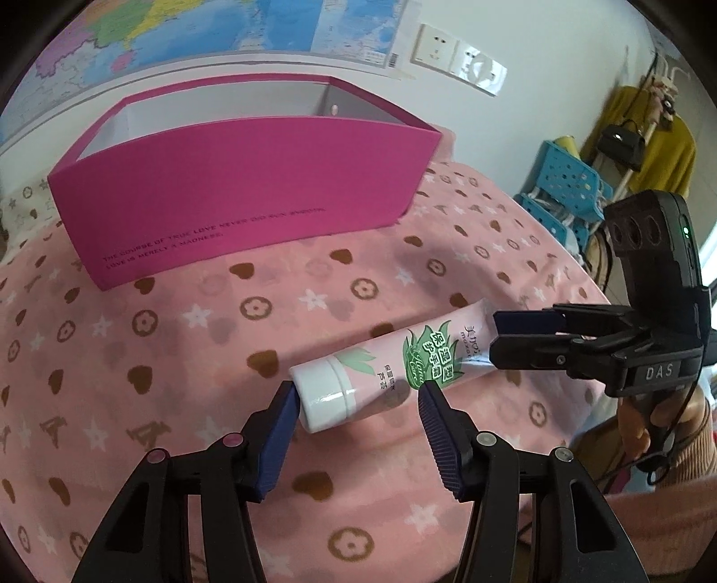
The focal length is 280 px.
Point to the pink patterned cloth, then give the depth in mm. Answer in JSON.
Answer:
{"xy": [223, 314], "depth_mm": 158}

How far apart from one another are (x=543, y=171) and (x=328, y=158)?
2.776 ft

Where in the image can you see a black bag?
(621, 146)

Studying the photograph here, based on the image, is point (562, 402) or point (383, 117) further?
point (383, 117)

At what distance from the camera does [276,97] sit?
27.4 centimetres

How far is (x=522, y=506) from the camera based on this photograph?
120 mm

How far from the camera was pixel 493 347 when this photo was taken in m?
0.130

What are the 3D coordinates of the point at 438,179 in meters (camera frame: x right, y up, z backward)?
(0.117, 0.200, -0.365)

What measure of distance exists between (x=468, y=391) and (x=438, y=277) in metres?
0.100

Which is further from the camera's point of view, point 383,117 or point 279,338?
point 383,117

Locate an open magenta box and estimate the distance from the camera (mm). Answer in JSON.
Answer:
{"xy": [251, 189], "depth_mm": 157}

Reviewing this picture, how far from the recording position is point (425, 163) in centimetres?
20.5

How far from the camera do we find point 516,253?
29.2 centimetres

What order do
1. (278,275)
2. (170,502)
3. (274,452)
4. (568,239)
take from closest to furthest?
(170,502) < (274,452) < (278,275) < (568,239)

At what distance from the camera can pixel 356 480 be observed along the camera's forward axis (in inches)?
4.66

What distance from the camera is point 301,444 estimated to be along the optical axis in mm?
124

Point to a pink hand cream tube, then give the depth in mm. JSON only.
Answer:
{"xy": [403, 363], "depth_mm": 129}

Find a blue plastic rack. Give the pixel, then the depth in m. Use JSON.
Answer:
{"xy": [564, 189], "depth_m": 0.602}

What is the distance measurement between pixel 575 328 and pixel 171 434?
9.90 inches

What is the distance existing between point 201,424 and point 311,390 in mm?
64

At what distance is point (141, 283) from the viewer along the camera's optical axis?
0.155 metres

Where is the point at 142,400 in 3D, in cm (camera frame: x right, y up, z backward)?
(-11.8, -4.7, -11.1)
